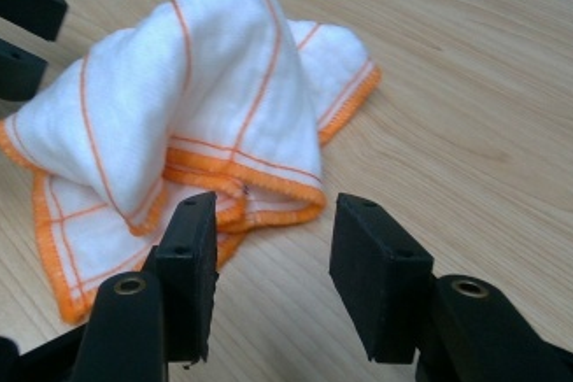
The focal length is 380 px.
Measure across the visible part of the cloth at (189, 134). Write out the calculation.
Actual size ≈ 18.2 cm
Edge pixels: (33, 210), (365, 50)
Size in pixels = √((365 - 33)² + (210 - 50)²) = 369 px
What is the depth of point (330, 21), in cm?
26.3
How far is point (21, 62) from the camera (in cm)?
14.6
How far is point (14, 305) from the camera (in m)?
0.15
